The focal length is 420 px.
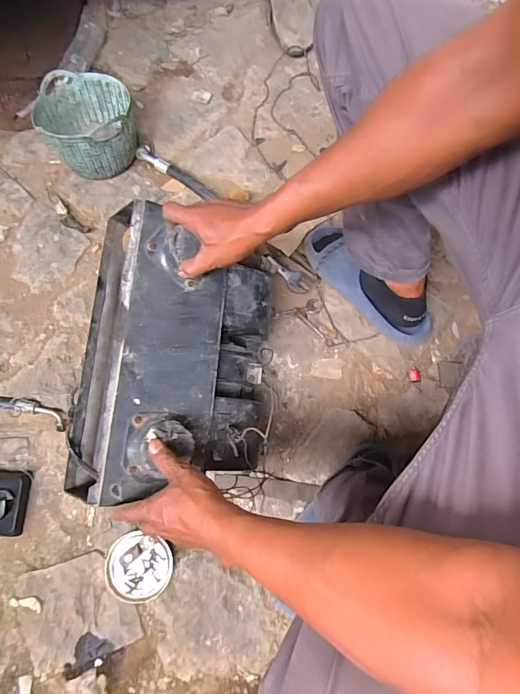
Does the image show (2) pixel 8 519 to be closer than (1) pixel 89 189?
Yes

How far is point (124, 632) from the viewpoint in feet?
2.162

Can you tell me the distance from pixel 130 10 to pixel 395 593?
1.324 meters

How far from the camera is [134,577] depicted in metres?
0.668

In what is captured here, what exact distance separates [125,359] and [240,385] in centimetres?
21.2

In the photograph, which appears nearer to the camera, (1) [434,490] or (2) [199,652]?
(1) [434,490]

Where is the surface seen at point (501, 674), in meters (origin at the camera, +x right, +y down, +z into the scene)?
(0.114, 0.154, 0.197)

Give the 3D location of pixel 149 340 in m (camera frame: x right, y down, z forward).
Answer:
(-0.143, -0.008, 0.542)

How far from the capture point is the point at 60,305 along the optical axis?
32.67 inches

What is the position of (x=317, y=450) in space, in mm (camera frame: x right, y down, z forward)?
(100, 181, 732)

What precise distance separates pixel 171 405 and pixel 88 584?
36.9 cm

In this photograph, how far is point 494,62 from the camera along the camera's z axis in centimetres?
31.0

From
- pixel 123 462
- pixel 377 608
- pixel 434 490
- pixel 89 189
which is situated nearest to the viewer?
pixel 377 608

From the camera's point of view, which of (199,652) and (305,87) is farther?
(305,87)

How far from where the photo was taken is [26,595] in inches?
26.46

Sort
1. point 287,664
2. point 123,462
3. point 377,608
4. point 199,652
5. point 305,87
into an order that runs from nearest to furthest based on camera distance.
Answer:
point 377,608 → point 287,664 → point 123,462 → point 199,652 → point 305,87

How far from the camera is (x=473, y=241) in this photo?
0.425 meters

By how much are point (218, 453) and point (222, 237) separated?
0.294m

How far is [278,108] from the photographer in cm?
94.9

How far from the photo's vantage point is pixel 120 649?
25.79 inches

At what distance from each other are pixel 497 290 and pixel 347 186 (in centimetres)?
17.6

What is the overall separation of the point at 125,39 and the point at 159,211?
0.744 meters

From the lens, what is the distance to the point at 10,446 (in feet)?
2.449
